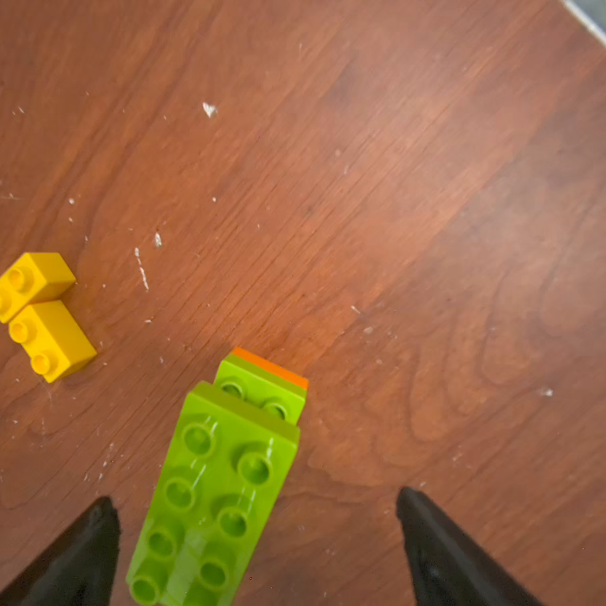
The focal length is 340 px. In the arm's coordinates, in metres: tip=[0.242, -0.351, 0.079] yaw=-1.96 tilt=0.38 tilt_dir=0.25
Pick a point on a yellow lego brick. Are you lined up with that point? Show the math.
Yellow lego brick: at (39, 276)
Where the gripper would land: (264, 501)
Gap right in the picture ≈ -0.114 m
Gap up in the picture ≈ 0.056 m
Picture right, in the arm's axes = (cos(yaw), sin(yaw)) = (cos(-1.96), sin(-1.96)) = (-0.379, -0.925)
Picture up, in the arm's axes = (-sin(yaw), cos(yaw)) = (0.925, -0.379)
Move = gap right * picture right + gap up * picture up = -0.114 * (-0.379, -0.925) + 0.056 * (0.925, -0.379) = (0.095, 0.084) m
New position = tip + move = (0.242, -0.351) + (0.095, 0.084) = (0.337, -0.267) m
Length of the move = sqrt(0.095^2 + 0.084^2) = 0.127 m
Lined up (within 0.02 m)? 0.127 >= 0.02, so no
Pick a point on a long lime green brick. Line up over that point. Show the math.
Long lime green brick: at (231, 455)
Where the gripper would land: (264, 501)
Gap right in the picture ≈ -0.010 m
Gap up in the picture ≈ 0.011 m
Picture right, in the arm's axes = (cos(yaw), sin(yaw)) = (cos(-1.96), sin(-1.96)) = (-0.379, -0.925)
Picture up, in the arm's axes = (-sin(yaw), cos(yaw)) = (0.925, -0.379)
Move = gap right * picture right + gap up * picture up = -0.010 * (-0.379, -0.925) + 0.011 * (0.925, -0.379) = (0.014, 0.005) m
New position = tip + move = (0.242, -0.351) + (0.014, 0.005) = (0.256, -0.346) m
Length of the move = sqrt(0.014^2 + 0.005^2) = 0.015 m
Lined up before the move (within 0.02 m)? 0.015 < 0.02, so yes
